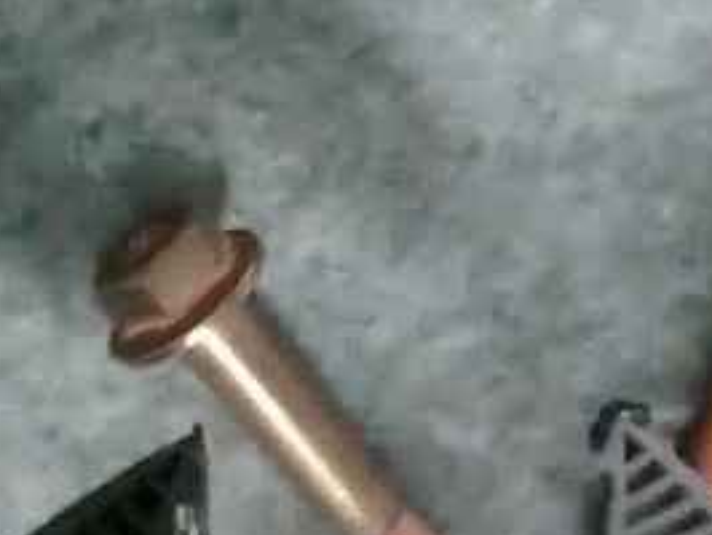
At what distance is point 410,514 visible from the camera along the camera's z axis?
16.0 centimetres

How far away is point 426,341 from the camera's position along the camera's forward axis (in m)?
0.162

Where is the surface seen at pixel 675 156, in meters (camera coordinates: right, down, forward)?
(0.044, -0.015, 0.171)

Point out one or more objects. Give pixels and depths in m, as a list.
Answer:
- copper bolt [279,429]: 0.149 m

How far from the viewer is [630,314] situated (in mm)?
173

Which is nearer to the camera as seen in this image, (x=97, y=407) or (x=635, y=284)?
(x=97, y=407)

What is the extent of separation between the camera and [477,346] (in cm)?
16.5

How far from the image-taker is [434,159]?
0.521 ft

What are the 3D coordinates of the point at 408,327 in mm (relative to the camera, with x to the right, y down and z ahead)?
(7, 8, 161)

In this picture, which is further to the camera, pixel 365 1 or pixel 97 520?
pixel 365 1

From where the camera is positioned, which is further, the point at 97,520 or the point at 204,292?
the point at 204,292

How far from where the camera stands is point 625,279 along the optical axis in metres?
0.171

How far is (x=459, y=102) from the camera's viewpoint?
0.521 feet

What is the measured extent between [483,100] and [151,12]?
1.77 inches

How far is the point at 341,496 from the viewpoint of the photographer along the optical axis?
154 mm

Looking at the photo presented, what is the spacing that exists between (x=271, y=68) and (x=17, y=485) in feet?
0.197

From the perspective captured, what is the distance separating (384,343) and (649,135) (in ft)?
0.154
